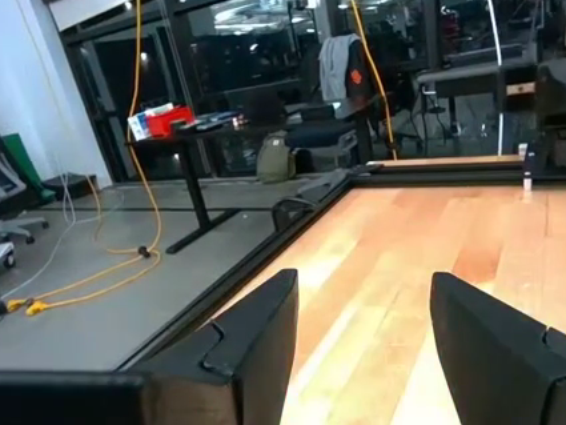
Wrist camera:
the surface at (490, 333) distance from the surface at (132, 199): 495.3 centimetres
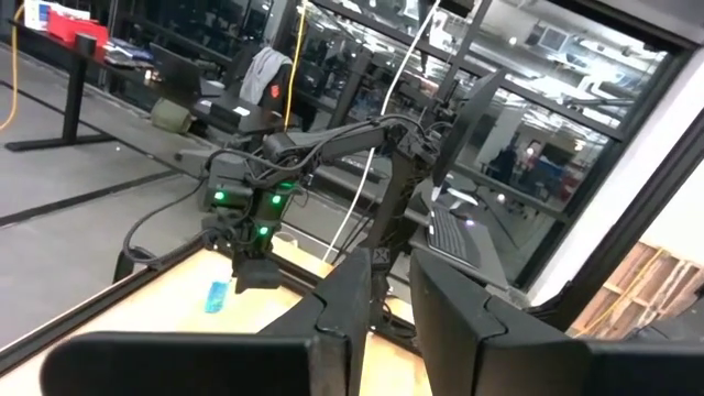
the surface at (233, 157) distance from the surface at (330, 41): 325.0 centimetres
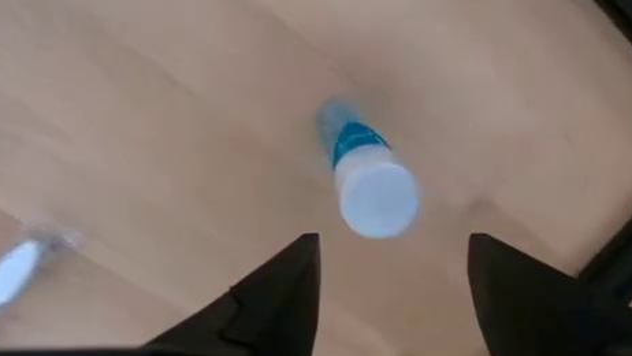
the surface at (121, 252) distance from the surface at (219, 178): 5.8 centimetres
